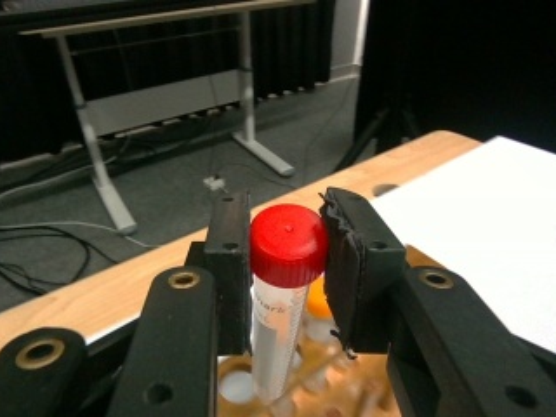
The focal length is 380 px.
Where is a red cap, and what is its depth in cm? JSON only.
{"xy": [289, 249], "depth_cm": 8.7}
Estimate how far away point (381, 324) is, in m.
0.078
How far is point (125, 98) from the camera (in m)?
1.567
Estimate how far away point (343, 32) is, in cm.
261.2
